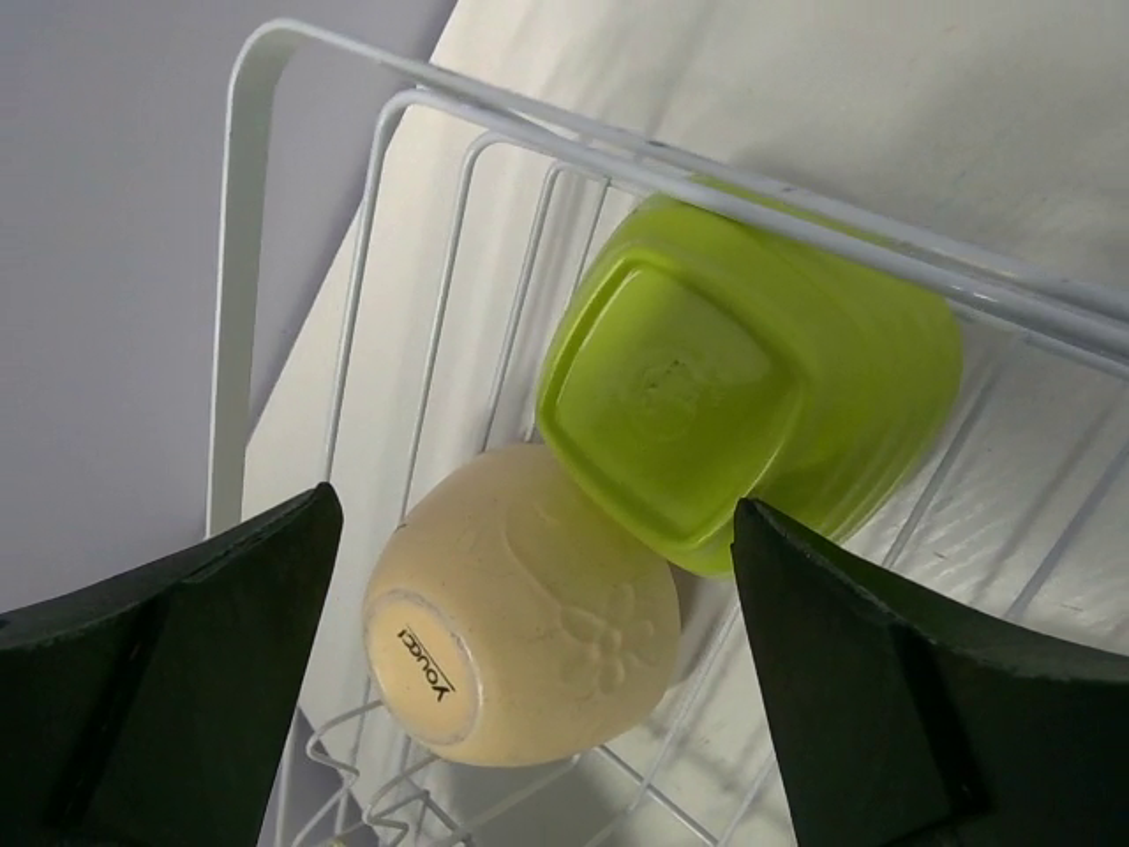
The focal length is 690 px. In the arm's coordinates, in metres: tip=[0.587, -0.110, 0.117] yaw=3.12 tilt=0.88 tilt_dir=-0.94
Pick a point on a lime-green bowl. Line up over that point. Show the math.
Lime-green bowl: pixel (731, 360)
Going straight down, the gripper lands at: (605, 480)
Error right in the image ≈ 0.031 m
Error up in the image ≈ 0.032 m
Image right, in the arm's axes = (cos(yaw), sin(yaw)) = (cos(3.12), sin(3.12)) = (-1.000, 0.022)
Image up, in the arm's axes = (-sin(yaw), cos(yaw)) = (-0.022, -1.000)
Move = error right × image right + error up × image up = 0.031 × (-1.000, 0.022) + 0.032 × (-0.022, -1.000) = (-0.032, -0.031) m
New position = tip + move = (0.587, -0.110) + (-0.032, -0.031) = (0.555, -0.141) m
Length of the move = √((-0.032)² + (-0.031)²) = 0.045 m
Lined up before the move (within 0.02 m)? 0.045 ≥ 0.02, so no
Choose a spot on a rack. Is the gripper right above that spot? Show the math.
Rack: pixel (1045, 392)
Going straight down, the gripper lands at: (605, 480)
Error right in the image ≈ 0.086 m
Error up in the image ≈ 0.023 m
Image right, in the arm's axes = (cos(yaw), sin(yaw)) = (cos(3.12), sin(3.12)) = (-1.000, 0.022)
Image up, in the arm's axes = (-sin(yaw), cos(yaw)) = (-0.022, -1.000)
Move = error right × image right + error up × image up = 0.086 × (-1.000, 0.022) + 0.023 × (-0.022, -1.000) = (-0.087, -0.021) m
New position = tip + move = (0.587, -0.110) + (-0.087, -0.021) = (0.500, -0.131) m
Length of the move = √((-0.087)² + (-0.021)²) = 0.089 m
Lined up (within 0.02 m)? 0.089 ≥ 0.02, so no
